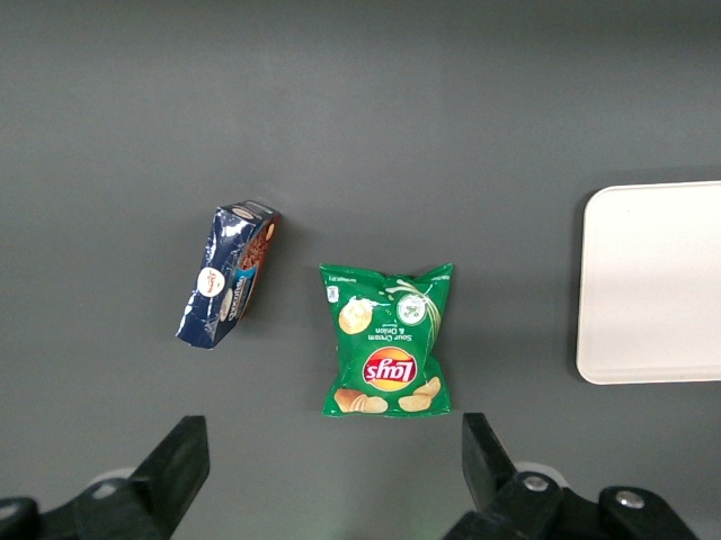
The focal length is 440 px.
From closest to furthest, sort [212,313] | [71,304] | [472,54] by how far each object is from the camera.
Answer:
1. [212,313]
2. [472,54]
3. [71,304]

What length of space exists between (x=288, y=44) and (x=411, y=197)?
0.753ft

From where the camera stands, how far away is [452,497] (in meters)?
0.639

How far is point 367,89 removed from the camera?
1.695 feet

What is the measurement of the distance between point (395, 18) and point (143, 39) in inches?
11.59

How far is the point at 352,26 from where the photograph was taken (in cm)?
50.1

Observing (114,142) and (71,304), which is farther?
(71,304)

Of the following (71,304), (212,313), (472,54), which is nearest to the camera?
(212,313)

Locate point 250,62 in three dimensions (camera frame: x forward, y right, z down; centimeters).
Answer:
(51.2, -13.3, -25.2)

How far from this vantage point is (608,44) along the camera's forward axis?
0.503 meters

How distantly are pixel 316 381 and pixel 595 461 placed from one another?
0.413 m

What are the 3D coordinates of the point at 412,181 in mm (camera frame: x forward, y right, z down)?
(539, 61, -116)

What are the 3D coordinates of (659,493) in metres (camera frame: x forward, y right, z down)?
(0.629, 0.428, 0.315)

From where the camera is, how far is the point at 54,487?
0.639 metres

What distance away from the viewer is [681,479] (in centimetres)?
62.5

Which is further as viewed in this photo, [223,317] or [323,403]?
[323,403]

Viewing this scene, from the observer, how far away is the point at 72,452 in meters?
0.623

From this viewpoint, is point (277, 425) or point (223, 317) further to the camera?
point (277, 425)

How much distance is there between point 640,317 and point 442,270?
273 millimetres

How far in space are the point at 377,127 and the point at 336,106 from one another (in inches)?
2.19

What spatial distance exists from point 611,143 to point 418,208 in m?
0.244

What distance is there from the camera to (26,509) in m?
0.093

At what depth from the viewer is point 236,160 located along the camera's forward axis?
0.535 m
